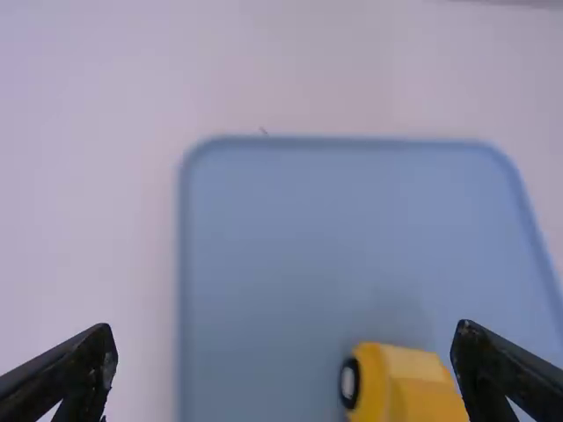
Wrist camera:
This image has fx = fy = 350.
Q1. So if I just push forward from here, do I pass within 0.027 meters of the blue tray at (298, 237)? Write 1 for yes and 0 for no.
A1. 0

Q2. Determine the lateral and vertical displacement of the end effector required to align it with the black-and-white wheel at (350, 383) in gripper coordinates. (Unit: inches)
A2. 1.5 inches right and 3.8 inches down.

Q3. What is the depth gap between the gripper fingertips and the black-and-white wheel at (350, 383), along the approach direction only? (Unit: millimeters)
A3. 62 millimeters.

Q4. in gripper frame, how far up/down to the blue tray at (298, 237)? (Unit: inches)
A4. 1.8 inches down.

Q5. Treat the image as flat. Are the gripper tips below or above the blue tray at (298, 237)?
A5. Below.

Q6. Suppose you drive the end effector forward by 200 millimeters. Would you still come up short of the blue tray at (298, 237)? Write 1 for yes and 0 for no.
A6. 0

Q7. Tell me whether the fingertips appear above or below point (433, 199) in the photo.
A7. Below.

